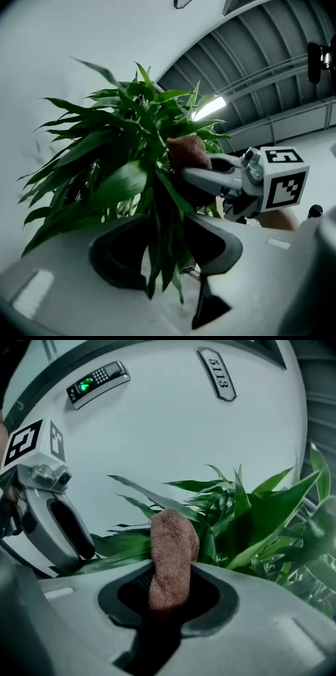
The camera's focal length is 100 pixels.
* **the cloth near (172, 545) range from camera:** 84 mm.
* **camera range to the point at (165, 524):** 98 mm.
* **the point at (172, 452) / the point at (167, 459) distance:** 33 mm.
